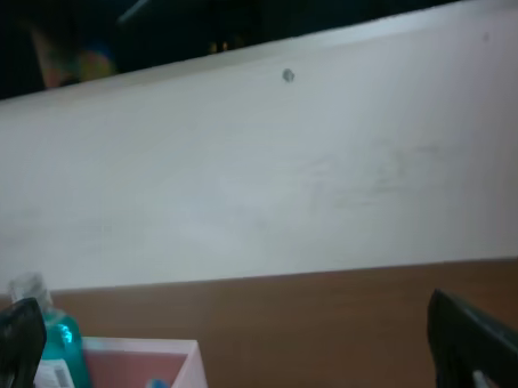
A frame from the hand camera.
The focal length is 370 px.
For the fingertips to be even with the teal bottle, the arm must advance 6.7 inches.
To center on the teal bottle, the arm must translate left.
